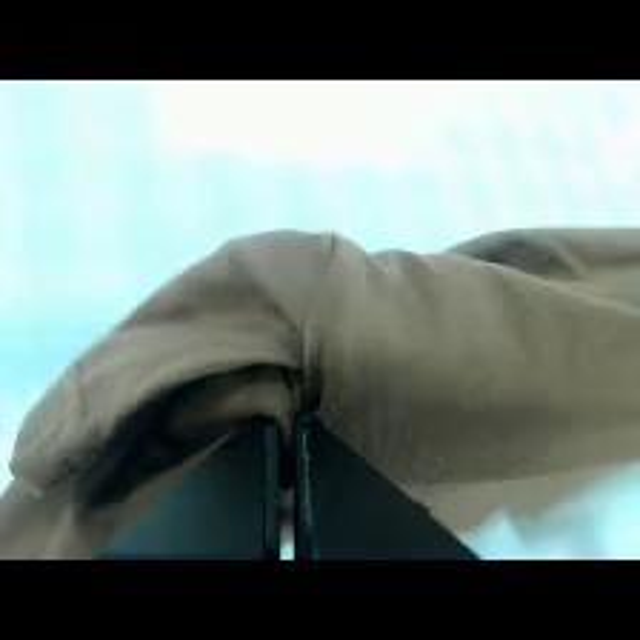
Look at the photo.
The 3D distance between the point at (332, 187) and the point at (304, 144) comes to 5.2 centimetres.
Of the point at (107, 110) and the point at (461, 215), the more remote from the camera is the point at (461, 215).
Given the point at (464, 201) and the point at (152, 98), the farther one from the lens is the point at (464, 201).
